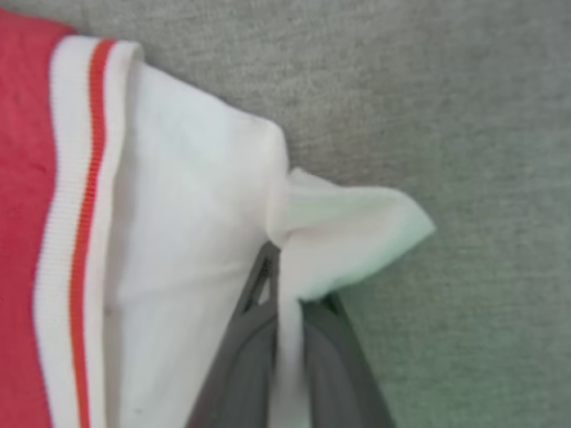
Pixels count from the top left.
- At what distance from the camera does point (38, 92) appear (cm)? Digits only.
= 9
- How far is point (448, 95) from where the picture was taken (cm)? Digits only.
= 9
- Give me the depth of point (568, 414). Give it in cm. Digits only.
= 9
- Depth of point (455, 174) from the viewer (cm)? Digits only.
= 9
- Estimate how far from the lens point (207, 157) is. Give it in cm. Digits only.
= 9
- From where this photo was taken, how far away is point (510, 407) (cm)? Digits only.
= 9
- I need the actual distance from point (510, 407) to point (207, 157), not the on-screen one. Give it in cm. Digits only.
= 9
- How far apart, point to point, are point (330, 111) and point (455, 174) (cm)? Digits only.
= 3
